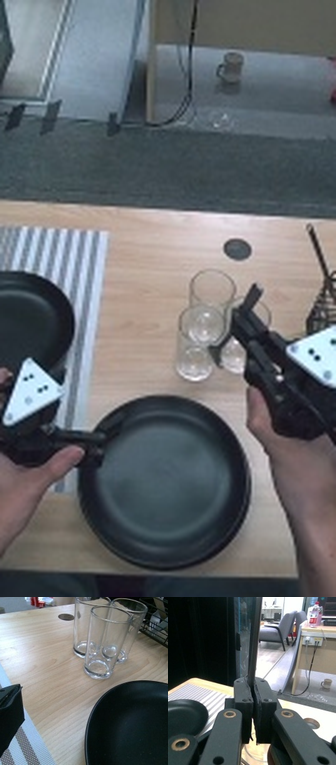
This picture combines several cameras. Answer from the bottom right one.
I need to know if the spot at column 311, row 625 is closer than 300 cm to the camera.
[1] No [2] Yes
[2] Yes
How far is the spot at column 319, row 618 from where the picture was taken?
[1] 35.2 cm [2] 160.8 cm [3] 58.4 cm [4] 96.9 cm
[2] 160.8 cm
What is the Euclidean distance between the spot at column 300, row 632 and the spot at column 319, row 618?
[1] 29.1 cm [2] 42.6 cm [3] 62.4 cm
[1] 29.1 cm
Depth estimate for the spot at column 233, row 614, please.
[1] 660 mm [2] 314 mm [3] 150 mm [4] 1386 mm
[4] 1386 mm
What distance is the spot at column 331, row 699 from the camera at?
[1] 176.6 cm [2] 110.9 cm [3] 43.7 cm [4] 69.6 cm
[1] 176.6 cm
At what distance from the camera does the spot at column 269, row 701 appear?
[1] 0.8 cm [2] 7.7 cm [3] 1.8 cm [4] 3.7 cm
[2] 7.7 cm
